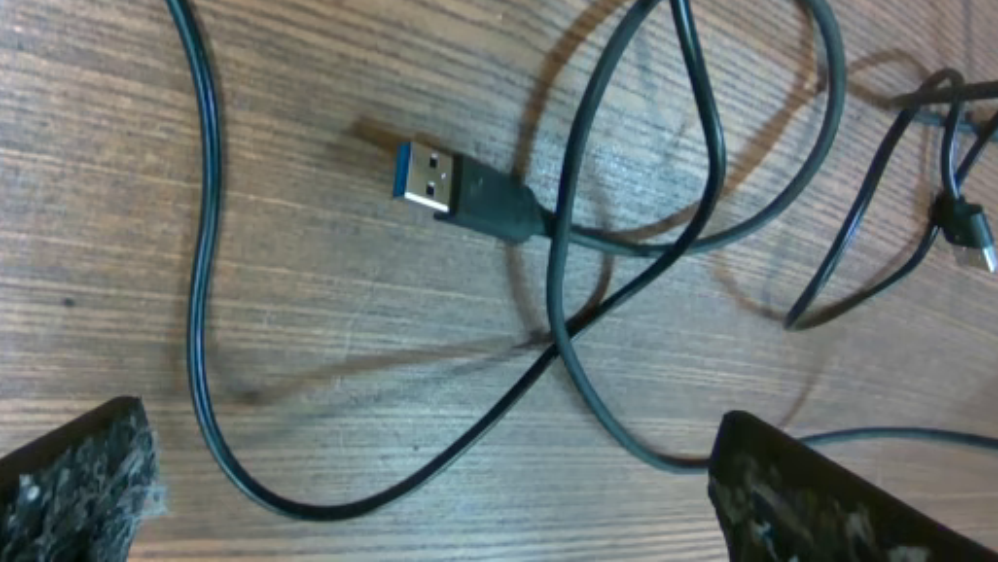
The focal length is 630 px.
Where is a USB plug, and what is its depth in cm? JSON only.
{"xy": [481, 201], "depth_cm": 14.0}
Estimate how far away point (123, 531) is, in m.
0.087
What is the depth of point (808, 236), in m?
0.209
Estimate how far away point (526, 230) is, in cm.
15.1
